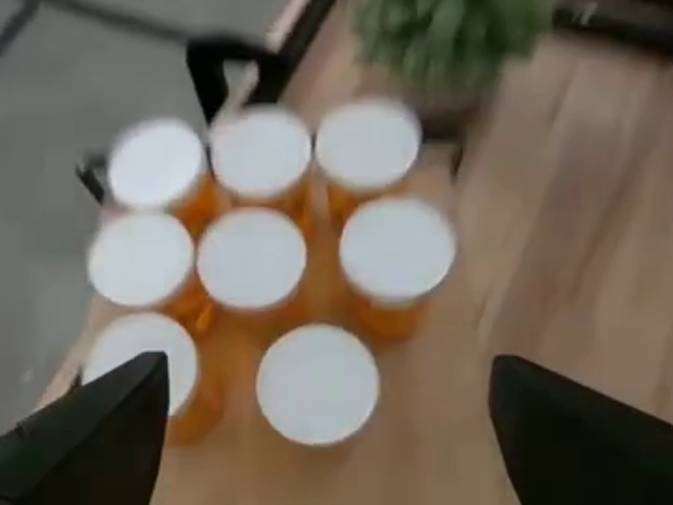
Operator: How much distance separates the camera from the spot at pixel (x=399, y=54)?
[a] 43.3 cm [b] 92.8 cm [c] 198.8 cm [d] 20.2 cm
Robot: [a] 43.3 cm
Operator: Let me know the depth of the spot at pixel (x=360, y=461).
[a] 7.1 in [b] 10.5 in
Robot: [b] 10.5 in
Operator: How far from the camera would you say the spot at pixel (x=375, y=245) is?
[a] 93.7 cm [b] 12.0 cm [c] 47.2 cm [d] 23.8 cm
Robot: [d] 23.8 cm
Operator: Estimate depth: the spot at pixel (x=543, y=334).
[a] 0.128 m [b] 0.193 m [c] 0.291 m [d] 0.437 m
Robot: [d] 0.437 m
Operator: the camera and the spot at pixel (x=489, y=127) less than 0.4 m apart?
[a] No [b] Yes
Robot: [a] No
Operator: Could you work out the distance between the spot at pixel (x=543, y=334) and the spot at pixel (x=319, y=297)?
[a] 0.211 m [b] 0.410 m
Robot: [a] 0.211 m
